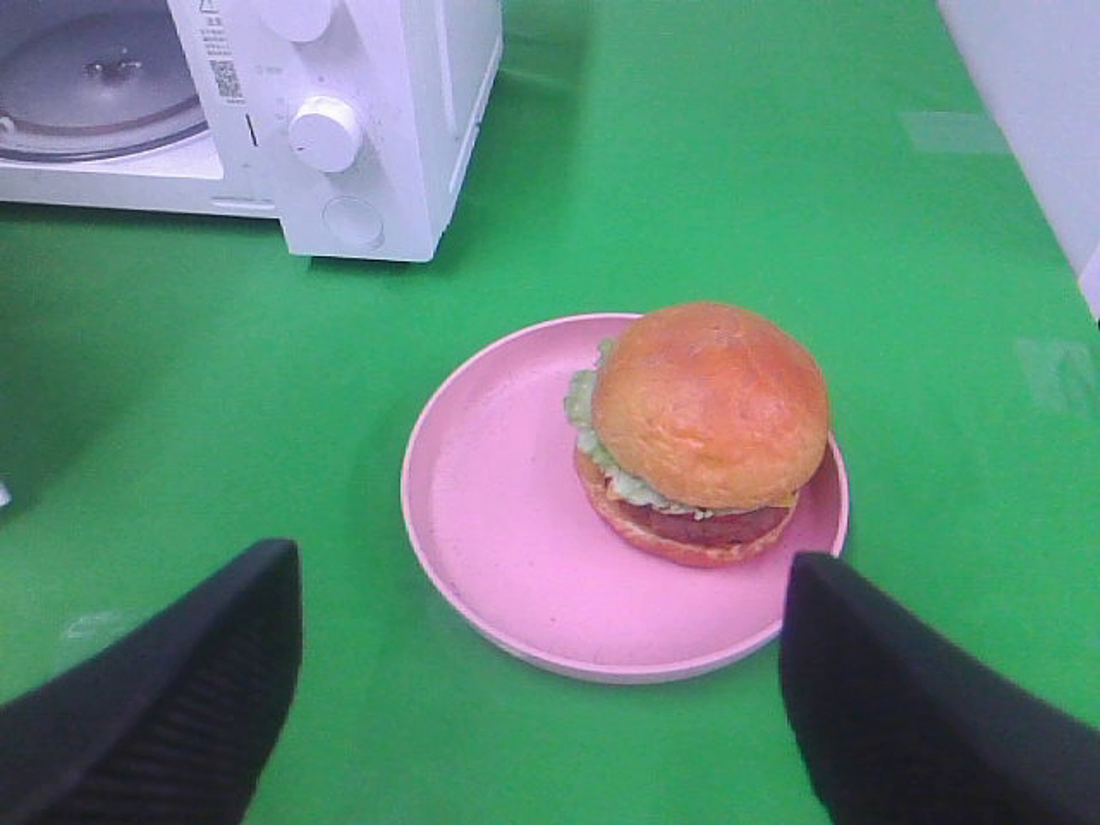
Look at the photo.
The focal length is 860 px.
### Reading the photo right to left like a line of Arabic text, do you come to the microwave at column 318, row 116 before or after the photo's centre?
After.

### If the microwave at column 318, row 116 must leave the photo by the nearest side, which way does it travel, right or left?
Left.

